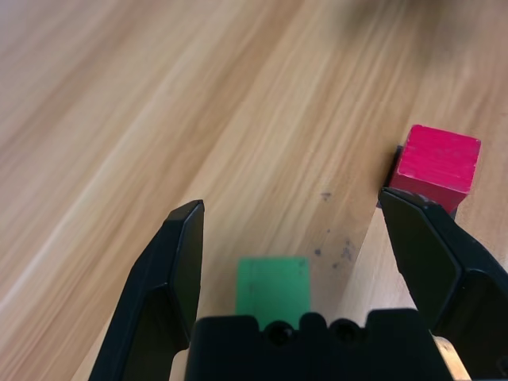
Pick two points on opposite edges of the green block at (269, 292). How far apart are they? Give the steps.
Actual span ≈ 4.1 cm
Endpoints: (236, 292), (309, 292)
Span in pixels = 309 − 236 = 73 px
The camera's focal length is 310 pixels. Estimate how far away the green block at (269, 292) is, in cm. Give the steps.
Distance from the camera = focal length × actual span ÷ span in pixels = 310 × 4.1 ÷ 73 = 17.4 cm
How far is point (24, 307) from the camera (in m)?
0.236
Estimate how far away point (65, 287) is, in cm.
23.8
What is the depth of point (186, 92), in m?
0.313
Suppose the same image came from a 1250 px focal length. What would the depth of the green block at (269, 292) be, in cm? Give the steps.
Distance from the camera = focal length × actual span ÷ span in pixels = 1250 × 4.1 ÷ 73 = 70.2 cm
